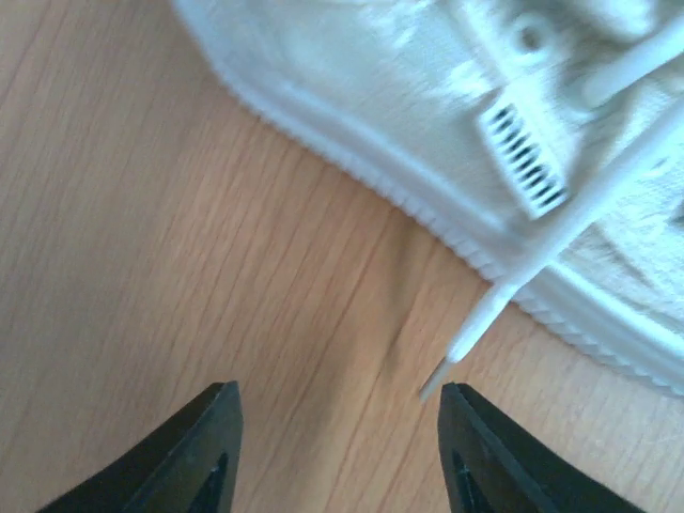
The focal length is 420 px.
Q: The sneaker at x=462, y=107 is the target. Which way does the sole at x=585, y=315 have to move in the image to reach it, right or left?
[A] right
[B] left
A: B
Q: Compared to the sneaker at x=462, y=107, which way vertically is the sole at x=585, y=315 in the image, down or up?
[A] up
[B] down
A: B
